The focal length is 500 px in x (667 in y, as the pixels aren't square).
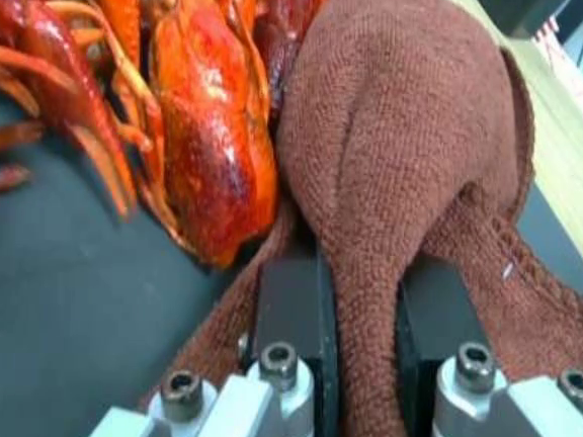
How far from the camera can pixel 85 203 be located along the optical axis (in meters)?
0.125

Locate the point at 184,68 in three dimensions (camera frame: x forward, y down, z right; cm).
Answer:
(13.3, -3.0, -2.8)

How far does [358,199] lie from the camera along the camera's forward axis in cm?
11.4

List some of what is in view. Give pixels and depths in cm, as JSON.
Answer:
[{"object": "towel", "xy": [398, 130], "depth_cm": 12.1}]

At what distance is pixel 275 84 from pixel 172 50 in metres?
0.033

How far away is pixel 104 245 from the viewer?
123 millimetres

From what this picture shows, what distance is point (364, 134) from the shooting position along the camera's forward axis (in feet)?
0.399

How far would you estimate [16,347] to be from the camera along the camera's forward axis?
0.333 ft

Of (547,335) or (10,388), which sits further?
(547,335)

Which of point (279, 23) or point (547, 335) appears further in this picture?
point (279, 23)

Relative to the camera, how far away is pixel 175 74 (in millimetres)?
133

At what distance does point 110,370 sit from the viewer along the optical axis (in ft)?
0.359

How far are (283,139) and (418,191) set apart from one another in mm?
38

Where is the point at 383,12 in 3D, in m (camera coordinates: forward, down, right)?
(0.139, -0.043, 0.026)

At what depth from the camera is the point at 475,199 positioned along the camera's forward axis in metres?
0.137

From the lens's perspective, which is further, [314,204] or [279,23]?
[279,23]

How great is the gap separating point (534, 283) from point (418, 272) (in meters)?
0.044

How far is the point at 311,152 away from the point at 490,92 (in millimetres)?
59
